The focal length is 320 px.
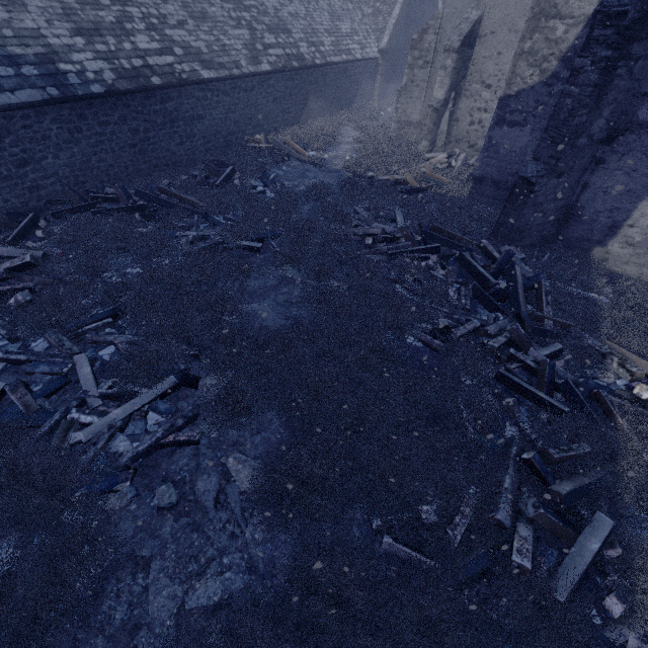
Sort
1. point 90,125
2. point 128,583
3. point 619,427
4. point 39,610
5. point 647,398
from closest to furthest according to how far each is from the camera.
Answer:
point 39,610 < point 128,583 < point 619,427 < point 647,398 < point 90,125

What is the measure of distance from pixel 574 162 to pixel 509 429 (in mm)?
6601

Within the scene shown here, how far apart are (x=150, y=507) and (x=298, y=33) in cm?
2105

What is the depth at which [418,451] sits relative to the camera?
14.8ft

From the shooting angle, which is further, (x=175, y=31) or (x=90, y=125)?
(x=175, y=31)

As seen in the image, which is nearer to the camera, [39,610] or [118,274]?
[39,610]

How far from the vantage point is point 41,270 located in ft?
24.2

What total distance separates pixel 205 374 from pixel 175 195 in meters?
6.99

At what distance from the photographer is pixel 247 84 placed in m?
13.8

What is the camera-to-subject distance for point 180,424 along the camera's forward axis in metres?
4.82

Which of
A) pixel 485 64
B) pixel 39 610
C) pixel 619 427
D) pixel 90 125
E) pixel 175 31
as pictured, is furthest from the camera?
pixel 485 64

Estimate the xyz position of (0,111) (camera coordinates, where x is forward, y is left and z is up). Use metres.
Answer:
(7.77, 7.76, 5.09)

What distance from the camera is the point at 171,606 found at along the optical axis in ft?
11.4

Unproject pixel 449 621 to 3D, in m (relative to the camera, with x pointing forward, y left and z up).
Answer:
(3.28, -1.27, -3.01)

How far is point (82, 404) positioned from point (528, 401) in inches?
288

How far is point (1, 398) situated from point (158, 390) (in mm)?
2504

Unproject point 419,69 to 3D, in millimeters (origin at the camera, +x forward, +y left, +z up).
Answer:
(15297, -4517, 12022)

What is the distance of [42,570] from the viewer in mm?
3373

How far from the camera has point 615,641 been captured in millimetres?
3365

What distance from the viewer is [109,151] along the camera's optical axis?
10.2m

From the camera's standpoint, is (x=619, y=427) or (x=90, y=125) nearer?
(x=619, y=427)

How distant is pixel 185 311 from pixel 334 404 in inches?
139

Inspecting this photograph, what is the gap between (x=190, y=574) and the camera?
146 inches
